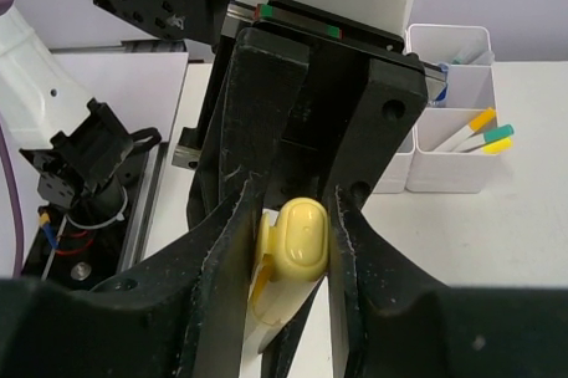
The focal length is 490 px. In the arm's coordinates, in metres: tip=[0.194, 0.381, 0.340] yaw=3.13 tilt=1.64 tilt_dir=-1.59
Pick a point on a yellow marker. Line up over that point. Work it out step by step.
Yellow marker: pixel (293, 245)
Going straight down, the gripper lands: below the image
Gap right in the image ≈ 0.001 m
Gap up in the image ≈ -0.026 m, ignoring height (the point only appears above the landing spot because of the viewpoint)
Image right, in the arm's axes = (cos(yaw), sin(yaw)) = (cos(3.13), sin(3.13)) = (-1.000, 0.012)
Image up, in the arm's axes = (-sin(yaw), cos(yaw)) = (-0.012, -1.000)
Move = gap right × image right + gap up × image up = 0.001 × (-1.000, 0.012) + (-0.026) × (-0.012, -1.000) = (-0.001, 0.026) m
Goal = tip + move = (0.194, 0.381) + (-0.001, 0.026) = (0.193, 0.407) m
Length of the move = √((-0.001)² + 0.026²) = 0.026 m
Lined up to begin with (within 0.02 m)? 0.026 ≥ 0.02, so no
